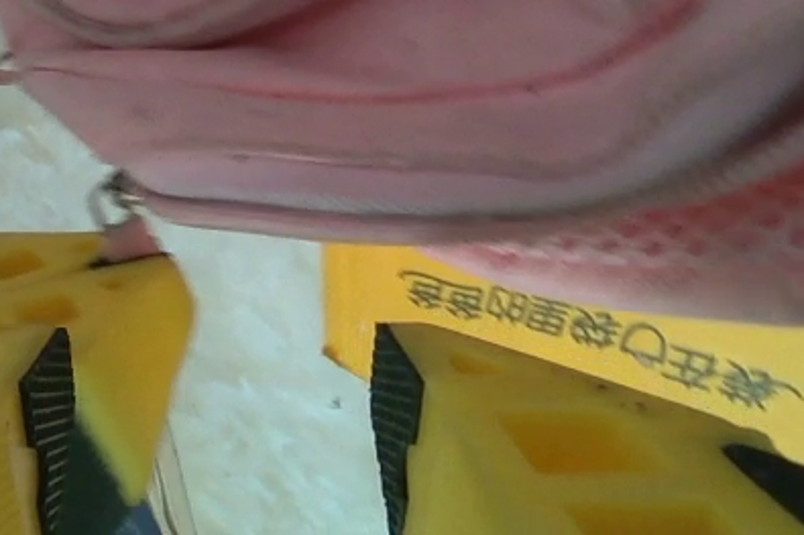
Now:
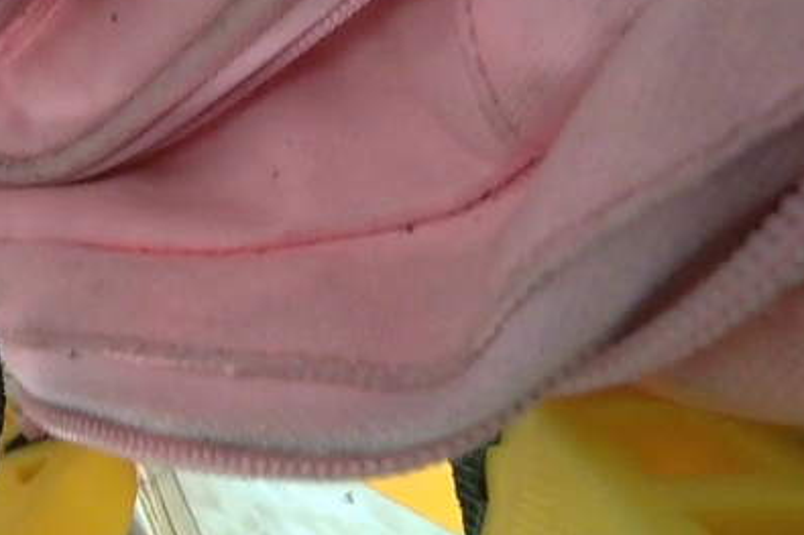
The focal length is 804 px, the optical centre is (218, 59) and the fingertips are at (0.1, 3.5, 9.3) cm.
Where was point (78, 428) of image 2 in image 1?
[232, 213]
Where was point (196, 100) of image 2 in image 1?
out of view
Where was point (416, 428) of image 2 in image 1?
[575, 193]
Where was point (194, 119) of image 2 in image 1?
out of view
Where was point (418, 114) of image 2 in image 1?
out of view
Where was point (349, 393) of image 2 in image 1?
[508, 180]
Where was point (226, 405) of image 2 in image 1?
[391, 189]
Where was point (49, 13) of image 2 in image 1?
out of view
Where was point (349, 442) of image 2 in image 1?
[511, 207]
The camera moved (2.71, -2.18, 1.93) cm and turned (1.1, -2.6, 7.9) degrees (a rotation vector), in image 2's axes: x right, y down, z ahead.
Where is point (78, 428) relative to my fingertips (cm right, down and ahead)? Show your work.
Match in image 1: (232, 213)
Lens distortion: small
With the camera's turn undone = (232, 213) rotated by (-1.1, 2.6, -7.9) degrees = (291, 223)
Disparity in x = 291 − 78 = 213 px
Pixels from centre = 291 − 218 = 73 px
Depth = (focal length × move right − pixels from centre × move ahead) / disparity = (804 × 2.71 − 73 × 1.93) / 213 = (2178.84 − 140.89) / 213 = 2037.95 / 213 = 9.6 cm
Right of the camera = (x − centre x) × depth / focal length = (78 − 218) × 9.6 / 804 = -1.7 cm
Down from the camera = (y − centre y) × depth / focal length = (428 − 59) × 9.6 / 804 = 4.4 cm
Offset = (right, down, depth) − fingertips = (-1.7, 4.4, 9.6) − (0.1, 3.5, 9.3) = (-1.8, 0.9, 0.3) cm
Between the fingers? yes
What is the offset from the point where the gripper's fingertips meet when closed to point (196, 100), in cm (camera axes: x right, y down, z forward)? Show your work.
Match in image 1: out of view, so can't triangulate
Depth ≈ 10.7 cm
Right of the camera = (x − centre x) × depth / focal length = (196 − 218) × 10.7 / 804 = -0.3 cm
Down from the camera = (y − centre y) × depth / focal length = (100 − 59) × 10.7 / 804 = 0.5 cm
Offset = (right, down, depth) − fingertips = (-0.3, 0.5, 10.7) − (0.1, 3.5, 9.3) = (-0.4, -3.0, 1.4) cm
Between the fingers? no
